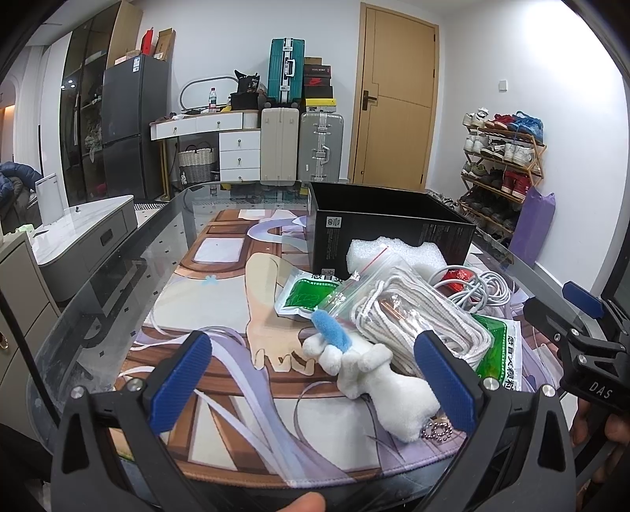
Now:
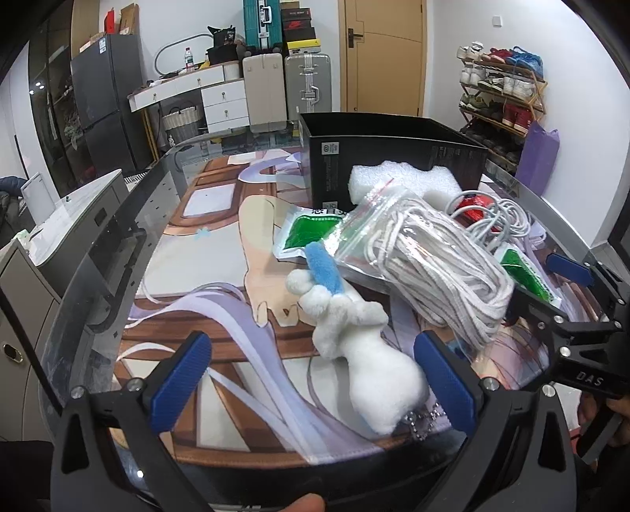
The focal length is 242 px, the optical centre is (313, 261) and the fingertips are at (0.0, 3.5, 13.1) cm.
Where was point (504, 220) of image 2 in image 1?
[483, 291]
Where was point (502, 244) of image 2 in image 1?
[479, 312]
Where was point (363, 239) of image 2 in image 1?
[350, 304]
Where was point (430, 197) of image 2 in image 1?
[418, 270]
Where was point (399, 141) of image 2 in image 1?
[394, 219]
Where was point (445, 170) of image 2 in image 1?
[433, 246]
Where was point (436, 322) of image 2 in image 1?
[409, 373]
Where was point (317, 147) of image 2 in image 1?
[322, 220]
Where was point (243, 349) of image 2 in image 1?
[240, 386]
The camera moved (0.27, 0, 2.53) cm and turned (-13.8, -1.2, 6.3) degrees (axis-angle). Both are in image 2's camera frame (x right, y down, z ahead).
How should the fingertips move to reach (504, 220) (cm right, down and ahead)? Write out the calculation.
In image 1: (483, 291)
Lens distortion: too large to triangulate
Depth by eye: about 14.6 cm
Right of the camera: about 15.2 cm
Down from the camera: about -3.3 cm
Offset = (right, down, depth) - fingertips = (15.2, -3.3, 14.6) - (0.0, 3.5, 13.1) = (15.2, -6.8, 1.5) cm
Would closing now pinch that exact spot? no
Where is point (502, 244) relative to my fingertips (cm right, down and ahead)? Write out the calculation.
In image 1: (479, 312)
Lens distortion: too large to triangulate
Depth by eye: about 14.7 cm
Right of the camera: about 14.8 cm
Down from the camera: about -1.4 cm
Offset = (right, down, depth) - fingertips = (14.8, -1.4, 14.7) - (0.0, 3.5, 13.1) = (14.8, -4.9, 1.6) cm
Would closing now pinch that exact spot? no
